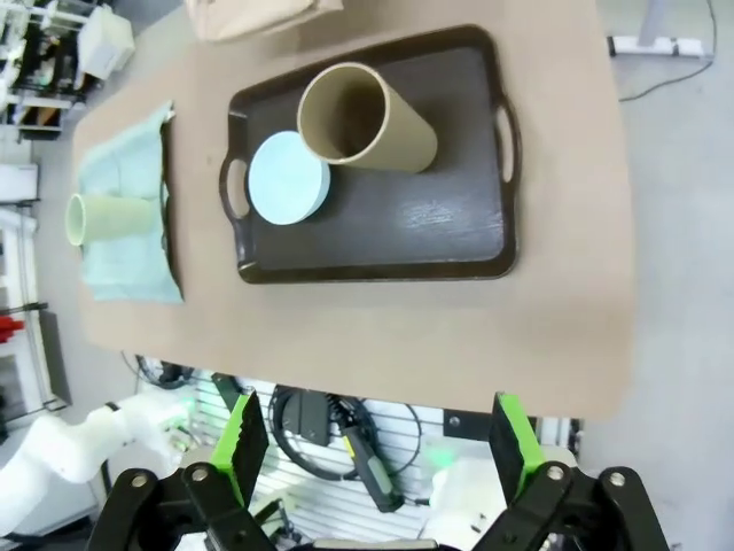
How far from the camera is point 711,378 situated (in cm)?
102.7

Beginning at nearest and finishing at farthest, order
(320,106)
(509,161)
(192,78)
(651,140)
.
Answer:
1. (320,106)
2. (509,161)
3. (192,78)
4. (651,140)

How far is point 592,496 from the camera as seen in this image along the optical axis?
0.08 metres

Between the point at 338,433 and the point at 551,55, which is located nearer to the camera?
the point at 551,55

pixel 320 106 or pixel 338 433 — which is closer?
pixel 320 106

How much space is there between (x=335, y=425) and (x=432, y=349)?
1.142 feet

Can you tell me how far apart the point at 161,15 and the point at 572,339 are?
2708mm

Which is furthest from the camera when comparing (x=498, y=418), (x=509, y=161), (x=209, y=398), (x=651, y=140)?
(x=651, y=140)

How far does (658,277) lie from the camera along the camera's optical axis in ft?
3.61

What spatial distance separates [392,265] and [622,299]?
0.27 metres

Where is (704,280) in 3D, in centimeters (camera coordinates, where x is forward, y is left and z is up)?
(102.2, -105.7, 1.5)

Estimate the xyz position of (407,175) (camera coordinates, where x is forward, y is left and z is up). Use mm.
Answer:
(470, -41, 128)

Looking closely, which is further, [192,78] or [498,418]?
[192,78]

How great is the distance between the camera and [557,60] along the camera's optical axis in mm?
375

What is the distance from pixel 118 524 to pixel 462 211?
0.43 metres

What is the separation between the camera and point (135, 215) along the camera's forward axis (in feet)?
2.11

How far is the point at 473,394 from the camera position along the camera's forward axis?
47.4 cm

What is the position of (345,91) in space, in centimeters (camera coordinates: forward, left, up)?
(35.7, 2.4, 18.0)

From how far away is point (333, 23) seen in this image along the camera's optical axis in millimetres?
486

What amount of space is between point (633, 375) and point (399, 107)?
1.27 meters

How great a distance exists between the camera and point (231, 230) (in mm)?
610

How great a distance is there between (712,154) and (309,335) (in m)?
1.32

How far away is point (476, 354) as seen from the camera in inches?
18.37
